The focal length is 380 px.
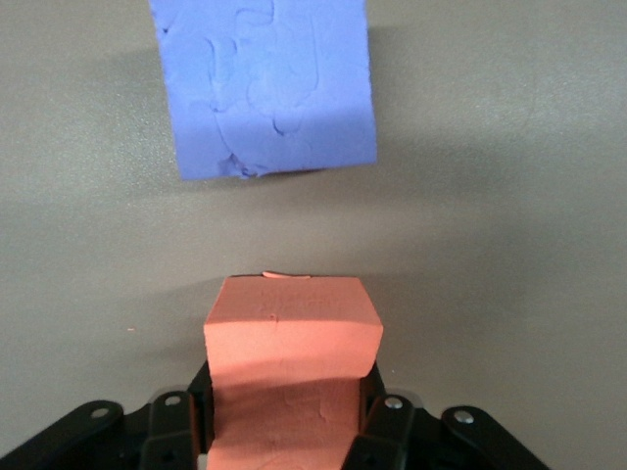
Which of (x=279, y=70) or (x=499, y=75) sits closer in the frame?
(x=279, y=70)

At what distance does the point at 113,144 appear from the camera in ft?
0.552

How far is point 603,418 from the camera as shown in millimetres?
210

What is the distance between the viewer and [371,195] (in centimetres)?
17.9

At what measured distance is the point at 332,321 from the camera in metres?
0.129

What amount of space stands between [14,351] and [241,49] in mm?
183

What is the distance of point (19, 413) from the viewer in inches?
7.52

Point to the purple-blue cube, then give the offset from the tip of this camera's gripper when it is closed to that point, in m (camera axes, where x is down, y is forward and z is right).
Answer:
[266, 84], offset (-0.108, -0.052, -0.004)

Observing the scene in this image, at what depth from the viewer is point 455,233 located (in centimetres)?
18.5

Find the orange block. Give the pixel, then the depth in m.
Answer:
[293, 338], 0.129 m

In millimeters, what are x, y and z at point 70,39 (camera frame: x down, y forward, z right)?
(-84, 159, -104)

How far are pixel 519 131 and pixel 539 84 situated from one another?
0.022 metres

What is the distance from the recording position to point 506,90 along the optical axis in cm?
17.3

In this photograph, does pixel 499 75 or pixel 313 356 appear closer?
pixel 313 356

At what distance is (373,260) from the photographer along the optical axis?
18.5 cm

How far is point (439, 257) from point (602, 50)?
11.8 cm

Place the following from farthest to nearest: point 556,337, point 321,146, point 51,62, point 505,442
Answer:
point 556,337 → point 51,62 → point 321,146 → point 505,442

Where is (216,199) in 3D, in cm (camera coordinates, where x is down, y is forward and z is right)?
(-1.8, 17.6, -4.6)

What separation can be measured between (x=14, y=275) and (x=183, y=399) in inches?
4.88
